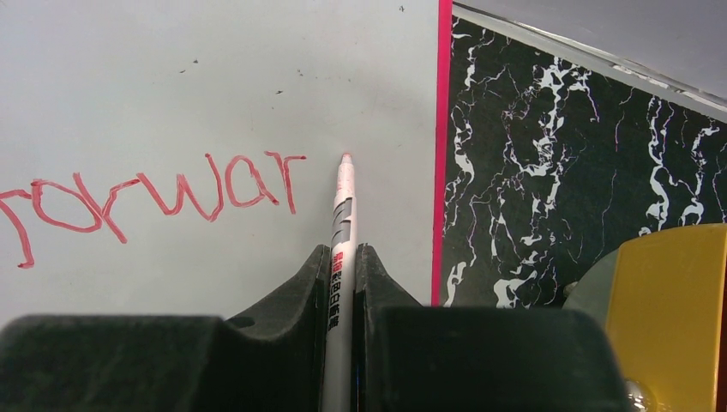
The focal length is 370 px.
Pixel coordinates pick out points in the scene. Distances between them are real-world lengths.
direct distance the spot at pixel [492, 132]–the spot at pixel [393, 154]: 10.2 in.
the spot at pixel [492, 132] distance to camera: 16.0 in.
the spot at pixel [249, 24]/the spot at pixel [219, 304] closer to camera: The spot at pixel [249, 24].
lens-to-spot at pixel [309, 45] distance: 5.9 in.
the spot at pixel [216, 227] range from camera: 7.5 in.
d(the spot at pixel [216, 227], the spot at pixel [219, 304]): 2.3 in.
